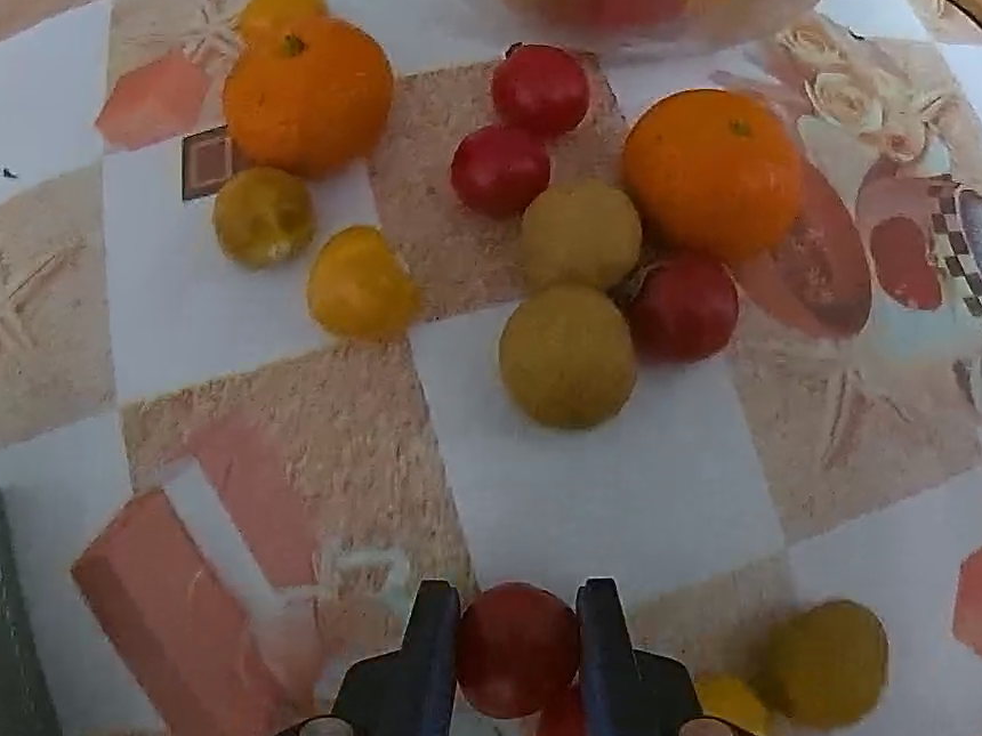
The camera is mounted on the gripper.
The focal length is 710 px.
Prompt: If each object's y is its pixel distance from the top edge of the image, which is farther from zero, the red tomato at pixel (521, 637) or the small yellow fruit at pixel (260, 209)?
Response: the red tomato

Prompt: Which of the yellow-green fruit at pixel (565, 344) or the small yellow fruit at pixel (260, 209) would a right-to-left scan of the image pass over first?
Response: the yellow-green fruit

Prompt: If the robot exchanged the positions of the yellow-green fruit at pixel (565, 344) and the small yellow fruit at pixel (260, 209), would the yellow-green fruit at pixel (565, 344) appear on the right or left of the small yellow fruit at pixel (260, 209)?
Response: left

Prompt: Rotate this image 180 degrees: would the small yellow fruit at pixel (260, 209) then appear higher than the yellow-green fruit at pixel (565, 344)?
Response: no

